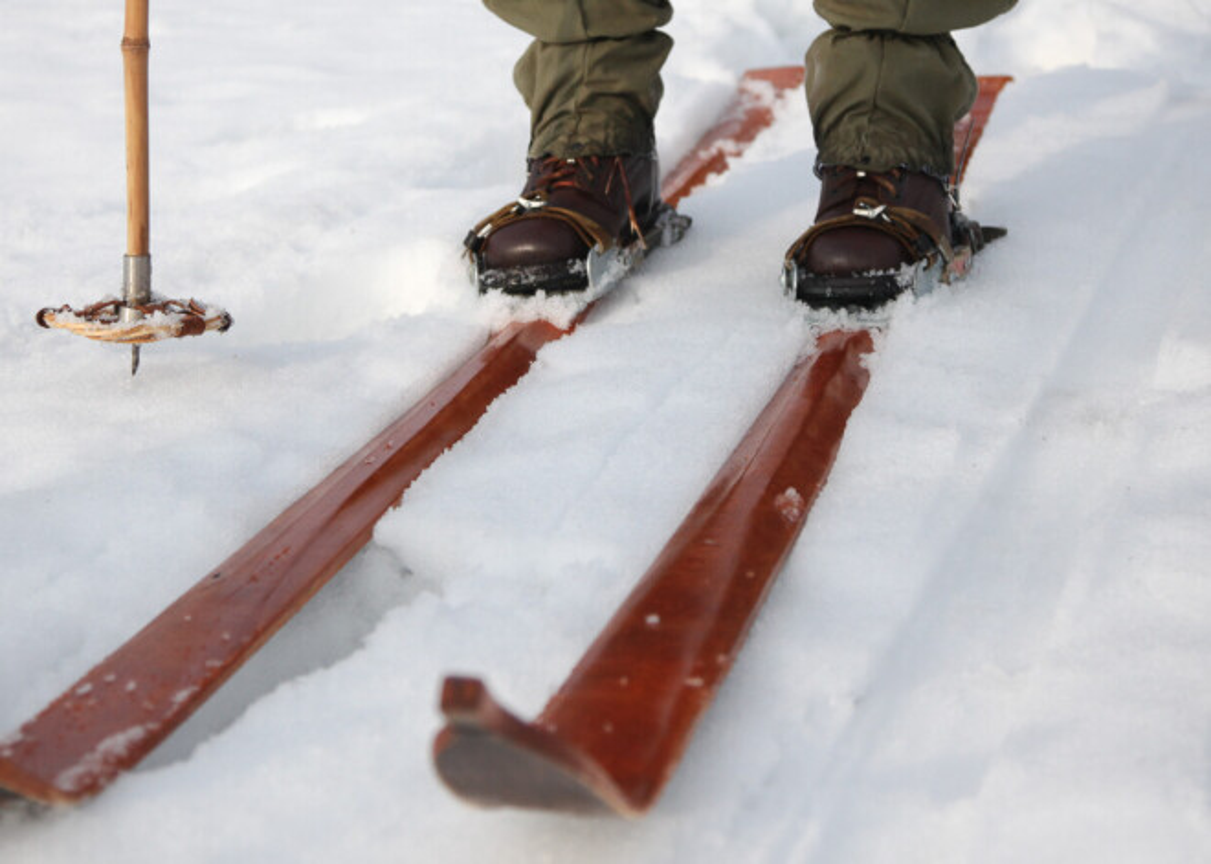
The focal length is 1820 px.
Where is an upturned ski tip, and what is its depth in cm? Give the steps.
Pixel: (514, 760)
Endpoints: (441, 707), (637, 815)
Size in the image = sqrt((637 - 441)^2 + (815 - 707)^2) = 224 px
Physical size: about 11.8 cm
Depth = focal length * physical size / size in the image = 1820 * 11.8 / 224 = 95.9 cm
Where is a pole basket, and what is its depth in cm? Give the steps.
Pixel: (136, 320)
Endpoints: (37, 320), (230, 320)
Size in the image = 230 - 37 = 193 px
Physical size: about 15.2 cm
Depth = focal length * physical size / size in the image = 1820 * 15.2 / 193 = 143.3 cm
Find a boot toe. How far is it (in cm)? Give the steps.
Pixel: (533, 244)
Endpoints: (481, 252), (580, 239)
Size in the image = sqrt((580 - 481)^2 + (252 - 239)^2) = 100 px
Physical size: about 8.9 cm
Depth = focal length * physical size / size in the image = 1820 * 8.9 / 100 = 162.0 cm
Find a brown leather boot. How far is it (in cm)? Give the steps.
Pixel: (566, 222)
Endpoints: (476, 274), (657, 171)
Size in the image = sqrt((657 - 476)^2 + (274 - 171)^2) = 208 px
Physical size: about 18.8 cm
Depth = focal length * physical size / size in the image = 1820 * 18.8 / 208 = 164.5 cm
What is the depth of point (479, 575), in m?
1.23
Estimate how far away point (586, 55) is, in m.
1.72
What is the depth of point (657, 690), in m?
1.08
